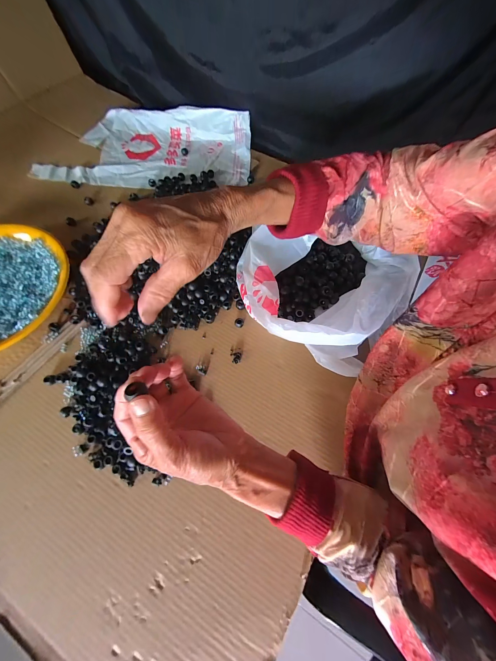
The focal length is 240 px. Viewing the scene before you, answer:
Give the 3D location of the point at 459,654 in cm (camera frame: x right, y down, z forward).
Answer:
(12.3, 18.8, 14.1)

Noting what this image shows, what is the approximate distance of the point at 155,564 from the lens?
284mm

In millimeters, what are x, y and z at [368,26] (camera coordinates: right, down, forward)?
(183, -463, 370)

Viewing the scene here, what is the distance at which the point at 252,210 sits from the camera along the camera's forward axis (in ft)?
0.653

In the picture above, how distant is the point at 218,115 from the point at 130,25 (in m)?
0.263

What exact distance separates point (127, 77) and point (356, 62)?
57.1cm

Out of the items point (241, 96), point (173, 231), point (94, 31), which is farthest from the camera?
point (94, 31)

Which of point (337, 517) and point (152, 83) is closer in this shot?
point (337, 517)

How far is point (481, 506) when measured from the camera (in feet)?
0.492

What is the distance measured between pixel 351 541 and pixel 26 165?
3.240 ft

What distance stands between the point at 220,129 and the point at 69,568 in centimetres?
82.1

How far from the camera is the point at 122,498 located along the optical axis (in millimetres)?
312

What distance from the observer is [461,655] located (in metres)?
0.140

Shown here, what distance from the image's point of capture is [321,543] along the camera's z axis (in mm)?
219

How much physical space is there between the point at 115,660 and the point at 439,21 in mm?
885

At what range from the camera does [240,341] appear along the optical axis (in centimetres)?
40.0

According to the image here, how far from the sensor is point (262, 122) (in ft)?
1.862

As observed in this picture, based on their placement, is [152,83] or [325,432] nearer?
[325,432]

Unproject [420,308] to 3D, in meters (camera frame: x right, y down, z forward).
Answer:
(0.189, -0.024, 0.267)

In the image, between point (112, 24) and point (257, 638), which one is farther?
point (112, 24)

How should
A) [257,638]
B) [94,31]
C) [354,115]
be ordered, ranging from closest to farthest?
[257,638] → [354,115] → [94,31]

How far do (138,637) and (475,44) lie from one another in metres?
0.854

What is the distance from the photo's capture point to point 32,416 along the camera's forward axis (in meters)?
0.345
